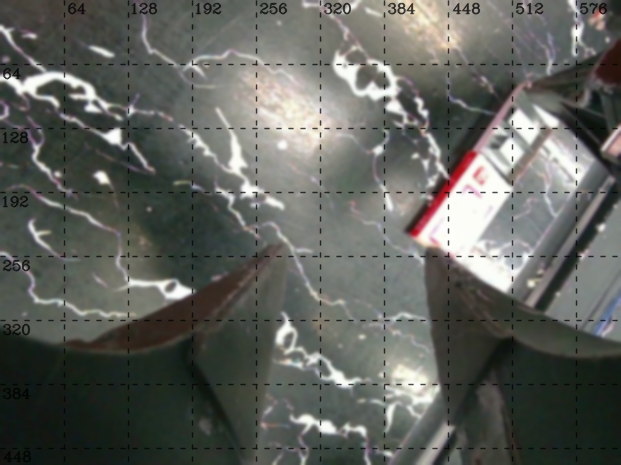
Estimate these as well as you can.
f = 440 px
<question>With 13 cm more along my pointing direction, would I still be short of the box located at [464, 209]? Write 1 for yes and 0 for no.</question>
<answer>0</answer>
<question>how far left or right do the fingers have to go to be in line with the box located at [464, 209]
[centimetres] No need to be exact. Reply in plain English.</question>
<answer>That's 7 cm right.</answer>
